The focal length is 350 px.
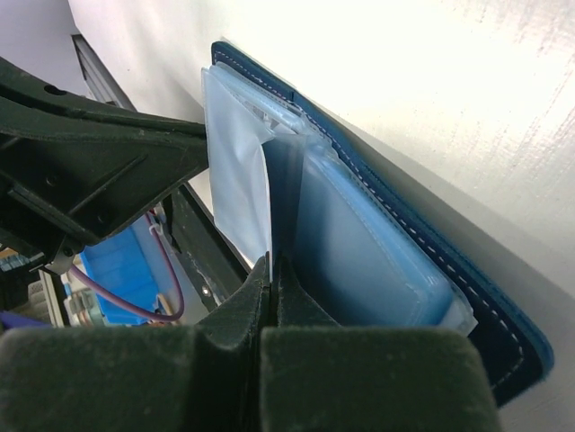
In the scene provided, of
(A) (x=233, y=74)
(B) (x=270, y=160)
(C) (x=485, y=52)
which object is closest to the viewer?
(C) (x=485, y=52)

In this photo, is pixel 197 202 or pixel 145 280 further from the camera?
pixel 145 280

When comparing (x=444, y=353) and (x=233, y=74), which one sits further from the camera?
(x=233, y=74)

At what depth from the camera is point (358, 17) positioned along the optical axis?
88 mm

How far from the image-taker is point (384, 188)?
0.095 meters

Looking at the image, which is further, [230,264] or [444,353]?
[230,264]

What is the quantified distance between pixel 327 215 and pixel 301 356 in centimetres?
8.0

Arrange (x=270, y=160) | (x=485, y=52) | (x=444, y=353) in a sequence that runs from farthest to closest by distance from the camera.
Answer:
(x=270, y=160) → (x=485, y=52) → (x=444, y=353)

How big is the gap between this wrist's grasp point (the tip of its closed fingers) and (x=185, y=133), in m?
0.082

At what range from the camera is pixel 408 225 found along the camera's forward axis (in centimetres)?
9.1

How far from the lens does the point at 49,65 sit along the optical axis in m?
0.551

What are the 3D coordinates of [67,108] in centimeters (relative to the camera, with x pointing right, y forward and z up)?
(-10.4, 16.3, 5.1)

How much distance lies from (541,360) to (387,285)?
0.117 ft

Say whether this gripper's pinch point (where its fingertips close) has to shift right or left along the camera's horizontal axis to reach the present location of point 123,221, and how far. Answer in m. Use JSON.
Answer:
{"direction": "left", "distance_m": 0.082}

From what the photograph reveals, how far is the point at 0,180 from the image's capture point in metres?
0.152

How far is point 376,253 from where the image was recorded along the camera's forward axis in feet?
0.312

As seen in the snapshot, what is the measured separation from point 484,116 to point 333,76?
4.6 cm

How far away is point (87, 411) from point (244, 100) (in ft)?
0.393

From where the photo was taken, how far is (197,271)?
1.122 ft

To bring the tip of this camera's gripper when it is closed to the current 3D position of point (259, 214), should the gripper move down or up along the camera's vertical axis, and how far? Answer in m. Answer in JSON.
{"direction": "up", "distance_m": 0.021}

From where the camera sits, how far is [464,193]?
0.079 meters

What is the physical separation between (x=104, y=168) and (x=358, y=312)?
0.139 m

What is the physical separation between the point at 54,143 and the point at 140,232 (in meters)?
0.562

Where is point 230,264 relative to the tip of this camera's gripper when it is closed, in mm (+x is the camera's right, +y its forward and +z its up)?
(-38, 110, -14)

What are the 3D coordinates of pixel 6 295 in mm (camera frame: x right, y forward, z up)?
(-1937, 2383, -531)

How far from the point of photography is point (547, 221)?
67 mm

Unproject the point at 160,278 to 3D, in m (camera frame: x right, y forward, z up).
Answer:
(-0.243, 0.658, -0.113)
